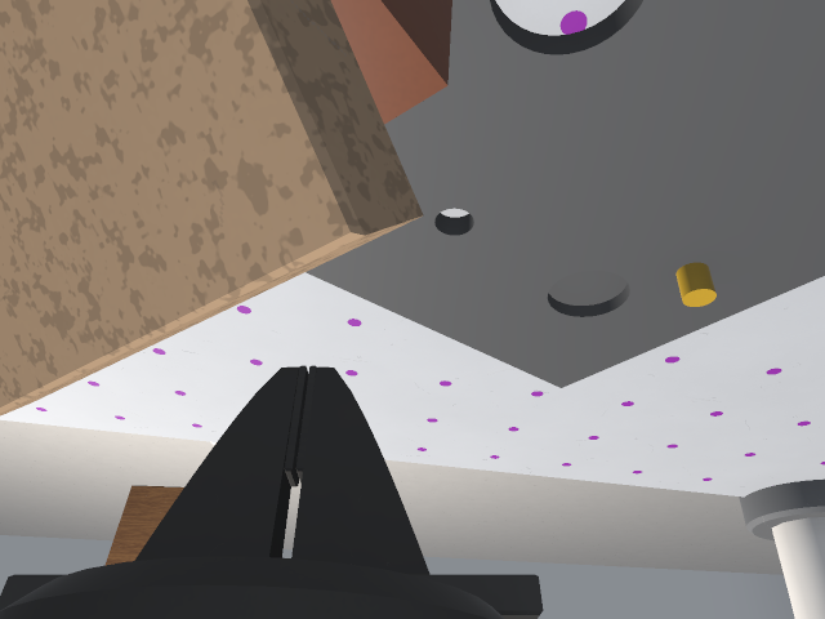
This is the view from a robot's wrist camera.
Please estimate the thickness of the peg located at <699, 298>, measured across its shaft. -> roughly 1.1cm
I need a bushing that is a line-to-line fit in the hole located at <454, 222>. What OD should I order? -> roughly 1.3cm
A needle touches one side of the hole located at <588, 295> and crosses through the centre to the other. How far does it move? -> roughly 3.0cm
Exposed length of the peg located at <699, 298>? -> roughly 1.1cm
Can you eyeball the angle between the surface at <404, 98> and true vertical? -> roughly 90°
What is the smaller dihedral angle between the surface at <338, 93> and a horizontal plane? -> roughly 90°
